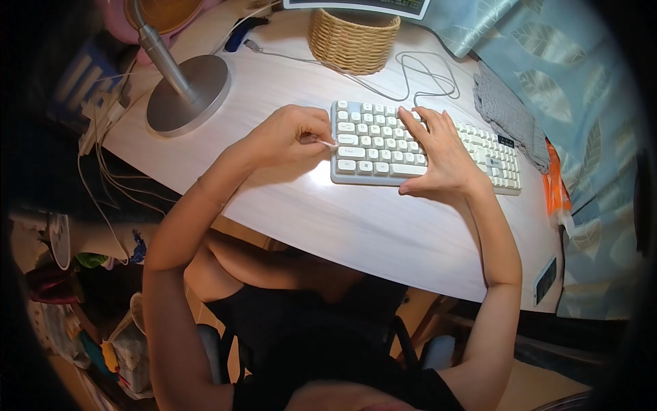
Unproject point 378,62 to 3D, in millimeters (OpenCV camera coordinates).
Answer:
(86, -251, 308)

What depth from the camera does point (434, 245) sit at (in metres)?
0.29

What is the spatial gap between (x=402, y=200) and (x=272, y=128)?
202mm

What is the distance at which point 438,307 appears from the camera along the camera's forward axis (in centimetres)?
102.9

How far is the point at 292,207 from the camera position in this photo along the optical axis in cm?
27.6

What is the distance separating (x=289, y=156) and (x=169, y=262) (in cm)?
20.6

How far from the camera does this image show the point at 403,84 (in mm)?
336

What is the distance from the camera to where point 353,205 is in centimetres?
28.6

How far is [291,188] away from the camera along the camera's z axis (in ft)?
0.92

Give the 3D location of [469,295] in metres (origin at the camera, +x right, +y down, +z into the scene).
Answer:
(0.248, 0.165, 0.288)

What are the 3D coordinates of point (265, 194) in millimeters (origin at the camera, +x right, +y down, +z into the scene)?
(-87, -12, 274)

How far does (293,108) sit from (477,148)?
32.1 cm

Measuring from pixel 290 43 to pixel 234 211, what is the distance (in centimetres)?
34.1

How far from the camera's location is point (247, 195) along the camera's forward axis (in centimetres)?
27.1

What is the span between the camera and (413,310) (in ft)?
3.26

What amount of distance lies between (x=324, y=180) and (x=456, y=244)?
23.4cm

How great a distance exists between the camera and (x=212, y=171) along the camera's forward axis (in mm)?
222
